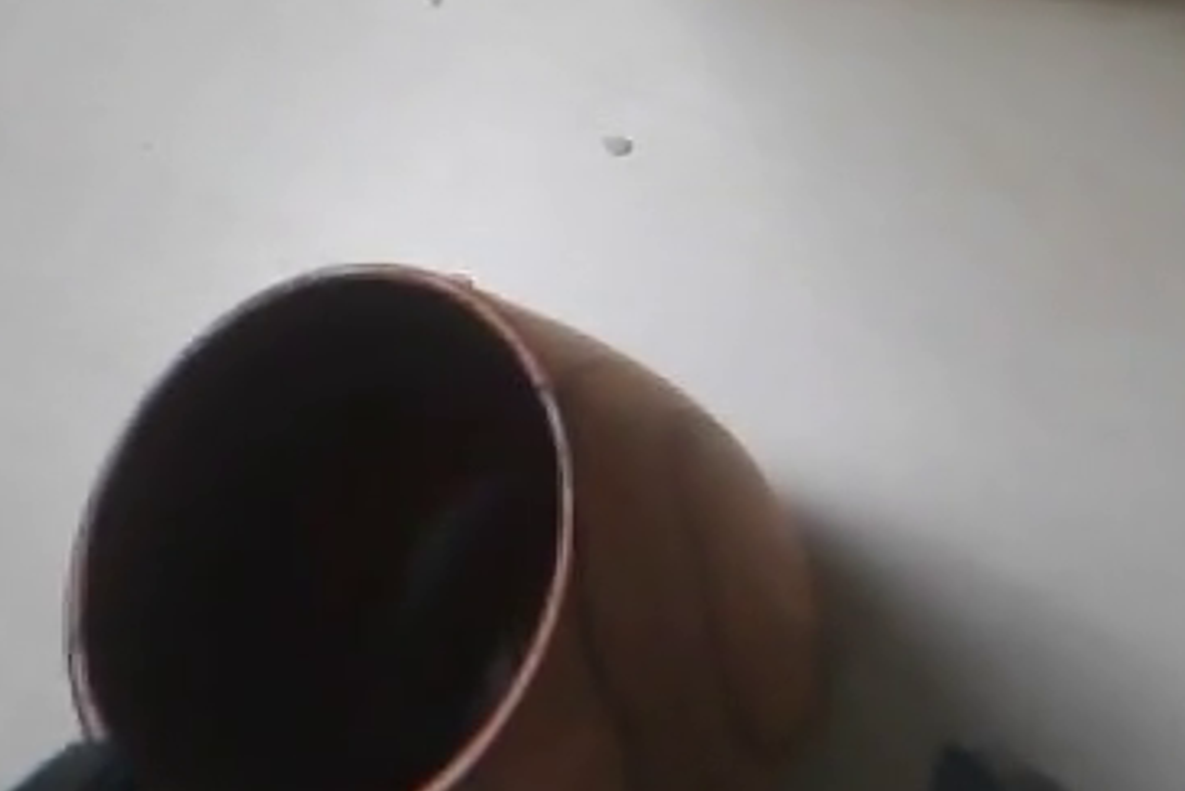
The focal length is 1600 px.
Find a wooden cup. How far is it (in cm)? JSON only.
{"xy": [444, 610], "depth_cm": 23.5}
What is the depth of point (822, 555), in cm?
22.8
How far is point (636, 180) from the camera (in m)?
0.265
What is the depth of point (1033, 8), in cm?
23.9
